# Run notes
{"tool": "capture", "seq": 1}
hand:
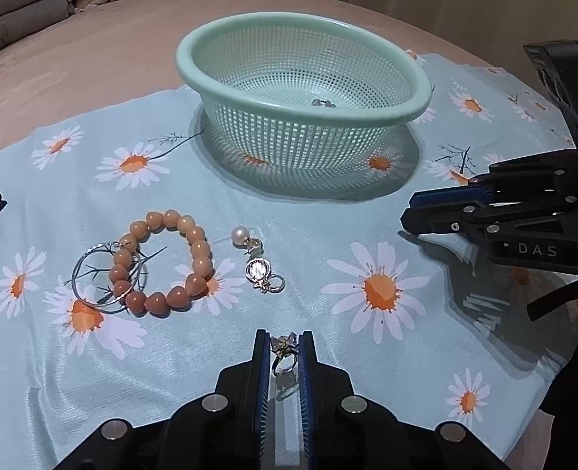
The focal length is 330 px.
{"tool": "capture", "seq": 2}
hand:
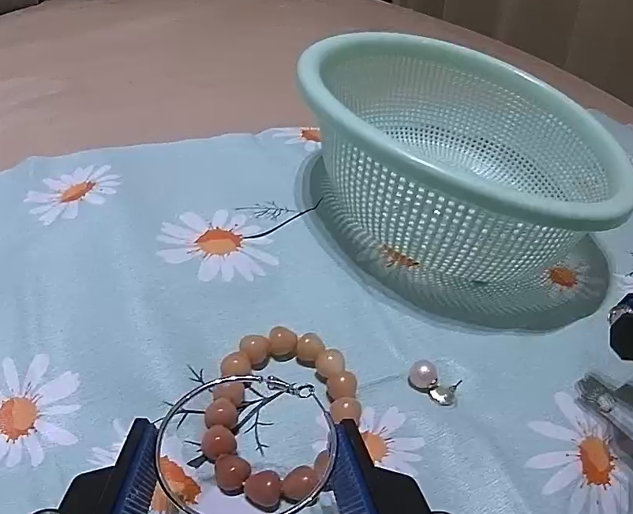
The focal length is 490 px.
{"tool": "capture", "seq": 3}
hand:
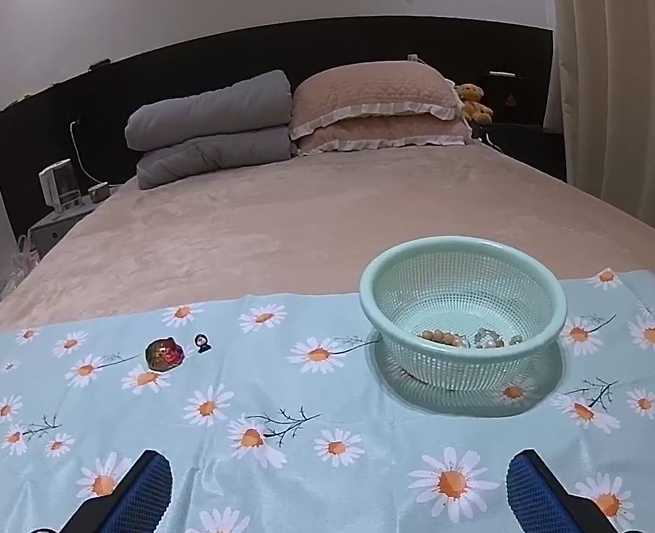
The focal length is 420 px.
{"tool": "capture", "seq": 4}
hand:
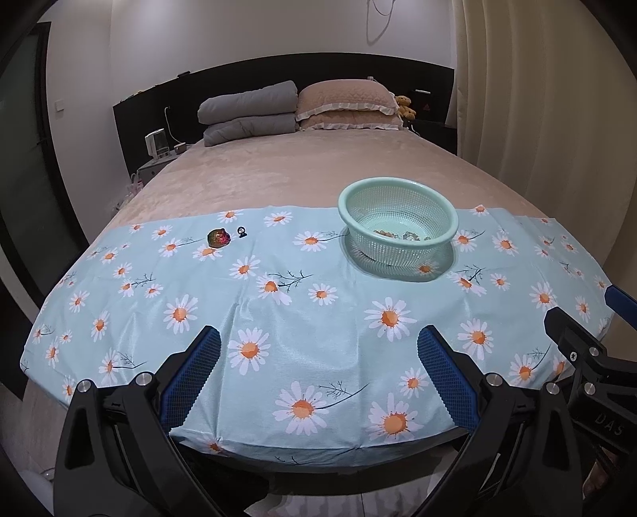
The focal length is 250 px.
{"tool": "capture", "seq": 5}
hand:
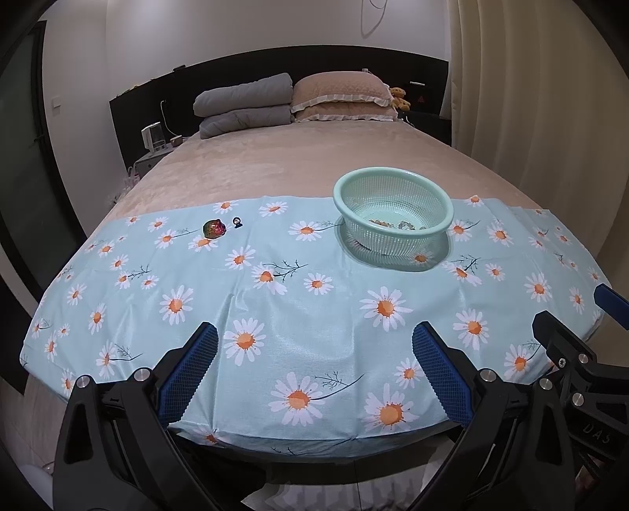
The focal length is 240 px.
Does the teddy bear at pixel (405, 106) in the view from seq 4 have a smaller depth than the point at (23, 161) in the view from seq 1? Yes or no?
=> No.
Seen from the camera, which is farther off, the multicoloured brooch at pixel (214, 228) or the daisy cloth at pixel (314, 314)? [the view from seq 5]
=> The multicoloured brooch.
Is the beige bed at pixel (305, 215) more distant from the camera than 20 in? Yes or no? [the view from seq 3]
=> Yes.
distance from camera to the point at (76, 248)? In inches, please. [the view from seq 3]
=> 37.6 in.
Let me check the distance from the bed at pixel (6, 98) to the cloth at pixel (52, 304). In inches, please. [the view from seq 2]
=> 13.1 in.
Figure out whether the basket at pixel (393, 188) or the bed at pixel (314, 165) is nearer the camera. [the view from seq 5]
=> The basket.
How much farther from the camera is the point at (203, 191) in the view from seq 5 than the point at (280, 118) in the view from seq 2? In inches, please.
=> 9.4 in.
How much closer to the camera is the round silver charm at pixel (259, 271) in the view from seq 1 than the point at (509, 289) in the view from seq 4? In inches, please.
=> 5.0 in.
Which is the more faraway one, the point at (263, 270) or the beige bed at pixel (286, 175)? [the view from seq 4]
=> The beige bed at pixel (286, 175).
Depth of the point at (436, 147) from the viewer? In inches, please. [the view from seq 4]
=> 41.3 in.
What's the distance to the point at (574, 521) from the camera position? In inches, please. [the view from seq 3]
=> 2.6 in.
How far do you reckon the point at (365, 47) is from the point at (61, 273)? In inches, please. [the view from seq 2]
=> 9.6 in.
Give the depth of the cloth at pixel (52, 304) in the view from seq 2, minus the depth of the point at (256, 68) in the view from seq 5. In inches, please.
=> -46.8 in.
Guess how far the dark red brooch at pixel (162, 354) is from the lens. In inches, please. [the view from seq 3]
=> 17.9 in.
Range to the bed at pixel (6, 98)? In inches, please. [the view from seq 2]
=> 15.8 in.
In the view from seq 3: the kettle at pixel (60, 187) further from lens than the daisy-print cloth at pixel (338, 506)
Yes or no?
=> Yes.
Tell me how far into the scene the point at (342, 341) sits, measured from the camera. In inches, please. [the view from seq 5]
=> 10.9 in.
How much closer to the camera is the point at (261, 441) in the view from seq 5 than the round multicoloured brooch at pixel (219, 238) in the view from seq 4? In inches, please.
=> 9.5 in.
